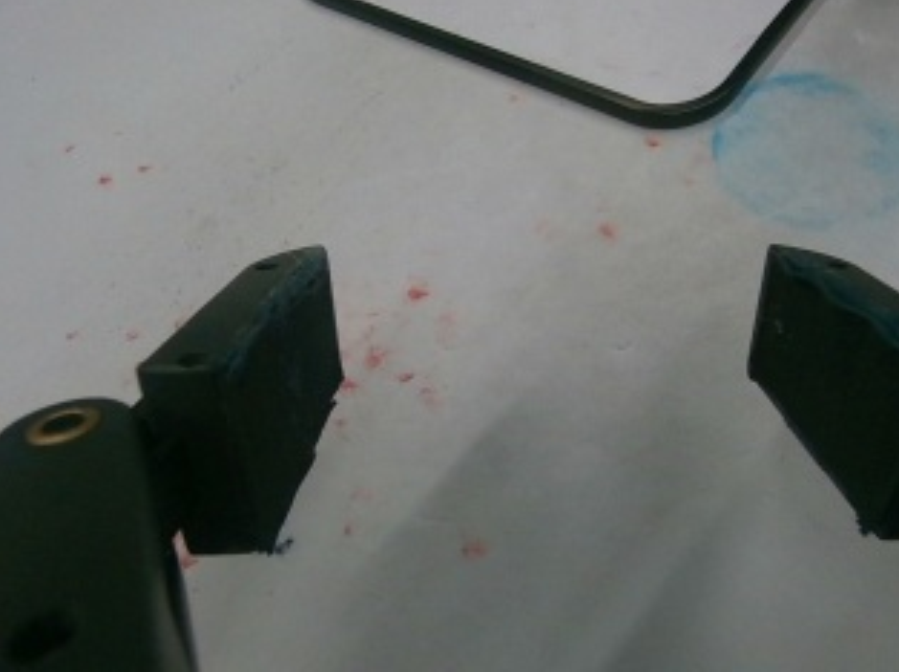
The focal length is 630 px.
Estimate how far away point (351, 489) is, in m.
0.123
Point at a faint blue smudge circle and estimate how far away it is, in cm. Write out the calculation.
Pixel: (817, 159)
Endpoints: (738, 100), (883, 213)
Size in the image = √((883 - 738)² + (213 - 100)²) = 184 px
Actual size ≈ 4.5 cm
Distance from the camera = focal length · actual size / size in the image = 630 · 4.5 / 184 = 15.4 cm
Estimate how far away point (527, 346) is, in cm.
13.3
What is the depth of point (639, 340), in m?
0.130
